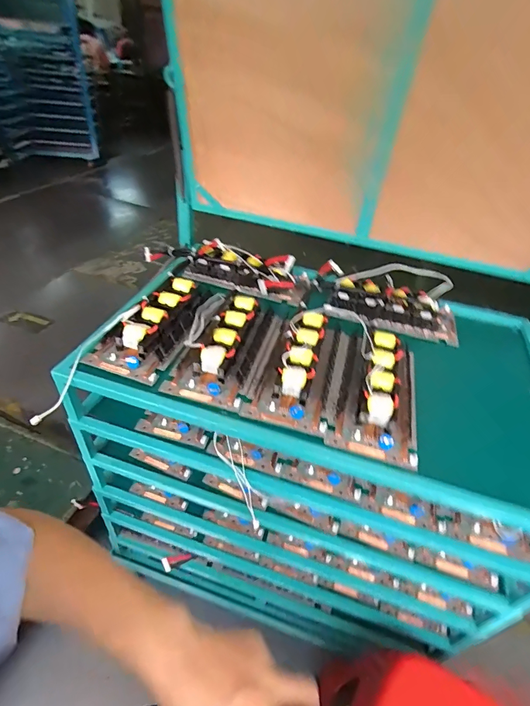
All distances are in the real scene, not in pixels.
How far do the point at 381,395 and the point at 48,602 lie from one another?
483 mm

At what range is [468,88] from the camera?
74.1 centimetres

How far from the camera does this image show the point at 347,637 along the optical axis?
0.914m

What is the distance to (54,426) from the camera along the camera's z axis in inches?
55.89

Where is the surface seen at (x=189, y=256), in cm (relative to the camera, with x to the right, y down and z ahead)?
(-16.9, -21.5, 84.3)

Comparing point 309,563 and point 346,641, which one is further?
point 346,641

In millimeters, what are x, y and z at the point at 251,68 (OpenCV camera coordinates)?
(-31, -665, 884)

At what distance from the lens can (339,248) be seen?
1.902 meters

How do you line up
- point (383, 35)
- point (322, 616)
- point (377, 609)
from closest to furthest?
point (377, 609), point (322, 616), point (383, 35)

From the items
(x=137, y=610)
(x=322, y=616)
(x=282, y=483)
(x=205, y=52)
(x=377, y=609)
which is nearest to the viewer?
(x=137, y=610)

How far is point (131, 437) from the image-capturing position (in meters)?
0.682

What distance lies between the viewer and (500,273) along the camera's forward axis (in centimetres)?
83.8

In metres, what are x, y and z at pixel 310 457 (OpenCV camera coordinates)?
(0.069, 0.158, 0.569)

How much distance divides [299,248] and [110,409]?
134.1 centimetres

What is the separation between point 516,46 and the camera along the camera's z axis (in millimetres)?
696

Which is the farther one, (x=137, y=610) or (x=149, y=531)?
(x=149, y=531)

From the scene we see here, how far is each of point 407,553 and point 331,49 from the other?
1.208m

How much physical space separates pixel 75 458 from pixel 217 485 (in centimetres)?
59.3

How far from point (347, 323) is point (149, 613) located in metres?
0.666

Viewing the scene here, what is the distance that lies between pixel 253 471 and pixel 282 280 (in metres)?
0.434

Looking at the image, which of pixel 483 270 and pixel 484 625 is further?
pixel 483 270

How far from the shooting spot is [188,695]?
249mm

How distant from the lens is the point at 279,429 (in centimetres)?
58.1
